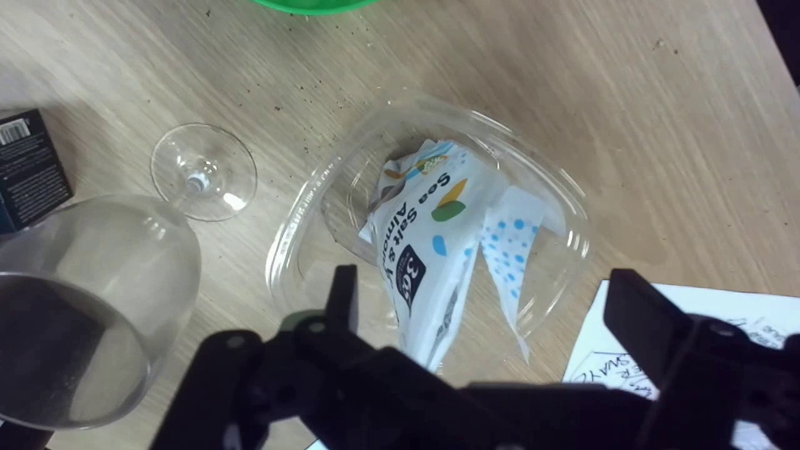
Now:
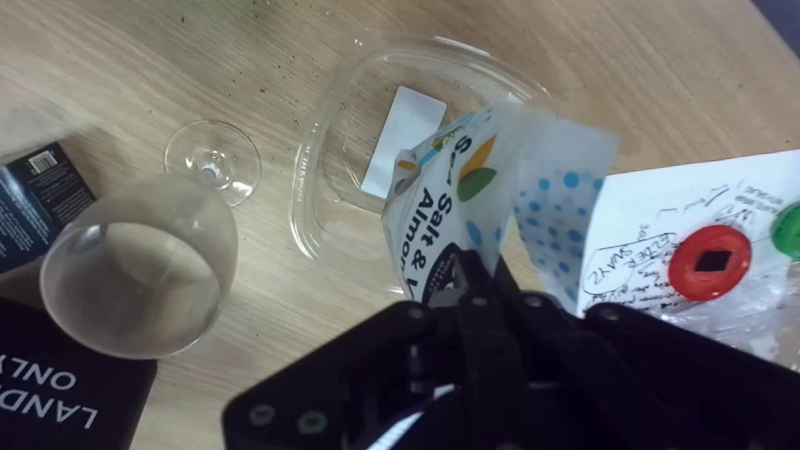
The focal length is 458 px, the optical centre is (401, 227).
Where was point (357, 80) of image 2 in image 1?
[383, 122]
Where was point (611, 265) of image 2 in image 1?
[603, 371]
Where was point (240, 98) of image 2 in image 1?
[251, 110]
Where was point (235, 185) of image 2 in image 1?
[224, 198]
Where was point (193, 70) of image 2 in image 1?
[206, 69]
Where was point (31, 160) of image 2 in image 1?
[0, 127]
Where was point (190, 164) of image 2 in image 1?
[181, 163]
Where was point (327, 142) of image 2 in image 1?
[334, 178]
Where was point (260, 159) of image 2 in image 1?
[257, 179]
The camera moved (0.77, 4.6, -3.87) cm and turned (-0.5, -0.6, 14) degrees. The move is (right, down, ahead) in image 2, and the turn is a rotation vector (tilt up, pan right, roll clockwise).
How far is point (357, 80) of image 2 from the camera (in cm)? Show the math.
Match in image 1: (383, 122)
Lens distortion: small
Without the rotation = (383, 122) rotated by (0.5, 0.6, -14) degrees = (362, 125)
Disparity in y = 125 − 80 = 45 px
Pixels from centre = 125 − 227 = -102 px
Depth = (focal length × move down − pixels from centre × move ahead) / disparity = (458 × 4.6 − (-102) × (-3.87)) / 45 = (2106.8 − 394.74) / 45 = 1712.06 / 45 = 38.0 cm
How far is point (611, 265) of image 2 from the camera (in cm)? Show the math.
Match in image 1: (603, 371)
Lens distortion: small
Without the rotation = (603, 371) rotated by (0.5, 0.6, -14) degrees = (637, 314)
Disparity in y = 314 − 265 = 49 px
Pixels from centre = 314 − 227 = 87 px
Depth = (focal length × move down − pixels from centre × move ahead) / disparity = (458 × 4.6 − 87 × (-3.87)) / 49 = (2106.8 − (-336.69)) / 49 = 2443.49 / 49 = 49.9 cm
